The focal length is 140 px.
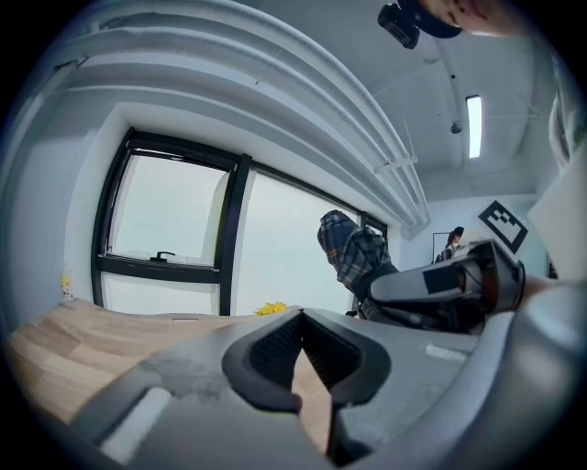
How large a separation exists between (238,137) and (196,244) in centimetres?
75.7

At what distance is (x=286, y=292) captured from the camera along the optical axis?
1.177 meters

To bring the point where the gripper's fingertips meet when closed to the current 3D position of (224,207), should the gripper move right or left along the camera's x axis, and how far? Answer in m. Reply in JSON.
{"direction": "left", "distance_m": 0.488}

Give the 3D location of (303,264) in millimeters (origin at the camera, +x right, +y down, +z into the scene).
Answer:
(75, 269, 1293)

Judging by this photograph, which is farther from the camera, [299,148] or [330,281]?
[330,281]

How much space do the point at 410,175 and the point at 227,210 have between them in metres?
1.744

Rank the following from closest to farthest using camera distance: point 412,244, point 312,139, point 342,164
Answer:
point 312,139 < point 342,164 < point 412,244

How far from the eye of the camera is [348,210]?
1741 mm

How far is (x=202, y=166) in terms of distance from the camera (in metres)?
0.822

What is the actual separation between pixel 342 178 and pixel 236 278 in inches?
48.33

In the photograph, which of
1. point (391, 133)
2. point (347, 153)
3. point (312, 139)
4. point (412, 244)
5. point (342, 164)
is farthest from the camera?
point (412, 244)

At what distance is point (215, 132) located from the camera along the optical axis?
67.8cm

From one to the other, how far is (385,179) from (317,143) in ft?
2.931

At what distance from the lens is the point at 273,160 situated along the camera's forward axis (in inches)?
38.37

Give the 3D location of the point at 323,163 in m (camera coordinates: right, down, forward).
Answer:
(0.229, -0.596, 1.043)

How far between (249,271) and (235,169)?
2.512ft

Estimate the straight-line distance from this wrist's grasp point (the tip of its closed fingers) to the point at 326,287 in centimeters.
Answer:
148.3

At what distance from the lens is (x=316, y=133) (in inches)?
36.37

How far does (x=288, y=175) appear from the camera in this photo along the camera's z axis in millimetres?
1169

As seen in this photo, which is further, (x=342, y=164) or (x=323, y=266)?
(x=323, y=266)

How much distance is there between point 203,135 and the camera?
0.687m

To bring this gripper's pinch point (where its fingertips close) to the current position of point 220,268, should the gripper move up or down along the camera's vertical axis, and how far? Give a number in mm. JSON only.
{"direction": "down", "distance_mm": 153}

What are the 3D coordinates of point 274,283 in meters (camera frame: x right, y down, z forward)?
(-0.172, 0.391, 1.117)

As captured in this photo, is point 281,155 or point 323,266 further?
point 323,266

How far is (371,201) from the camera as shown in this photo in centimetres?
149.1

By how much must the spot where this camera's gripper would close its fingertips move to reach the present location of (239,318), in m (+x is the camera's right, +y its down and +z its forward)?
(-0.284, 0.359, 0.494)

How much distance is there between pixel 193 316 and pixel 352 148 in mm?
1555
